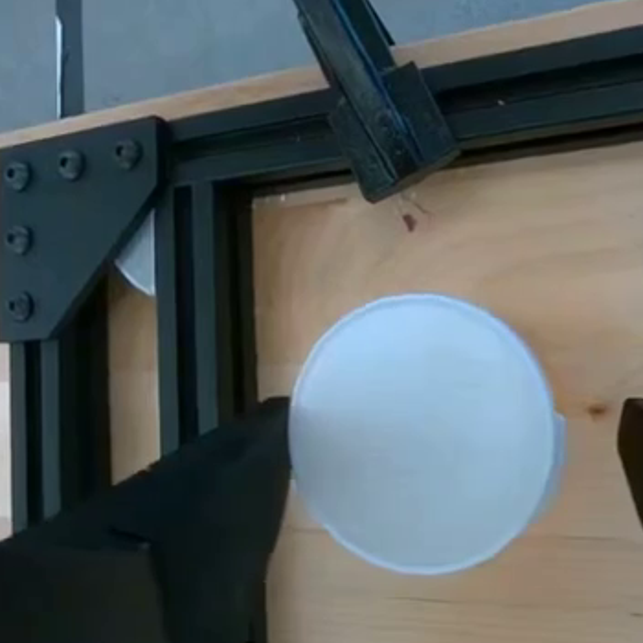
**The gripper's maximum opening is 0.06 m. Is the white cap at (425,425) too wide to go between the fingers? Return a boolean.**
False

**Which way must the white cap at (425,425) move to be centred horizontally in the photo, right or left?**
left

